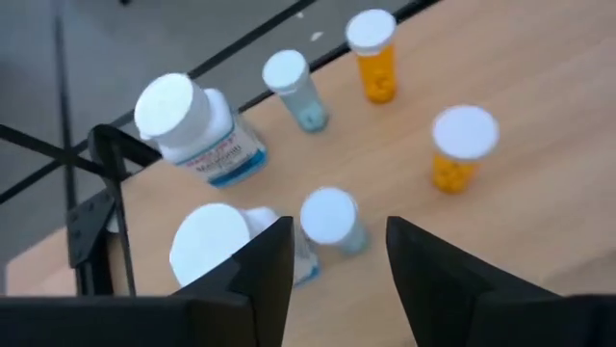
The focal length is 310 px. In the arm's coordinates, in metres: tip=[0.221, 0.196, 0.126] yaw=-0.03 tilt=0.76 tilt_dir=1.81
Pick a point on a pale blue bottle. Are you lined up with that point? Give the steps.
Pale blue bottle: pixel (331, 221)
Going straight down, the gripper lands at: (363, 260)
Offset right in the picture: about -0.008 m
Offset up in the picture: about 0.011 m
Picture right, in the arm's axes = (cos(yaw), sin(yaw)) = (cos(-0.03), sin(-0.03)) = (1.000, -0.030)
Picture up, in the arm's axes = (-sin(yaw), cos(yaw)) = (0.030, 1.000)
Move = offset right * picture right + offset up * picture up = -0.008 * (1.000, -0.030) + 0.011 * (0.030, 1.000) = (-0.008, 0.011) m
Target = tip + move = (0.221, 0.196) + (-0.008, 0.011) = (0.213, 0.207) m
Distance to move = sqrt((-0.008)^2 + 0.011^2) = 0.014 m
Lined up (within 0.02 m)? 0.014 < 0.02, so yes
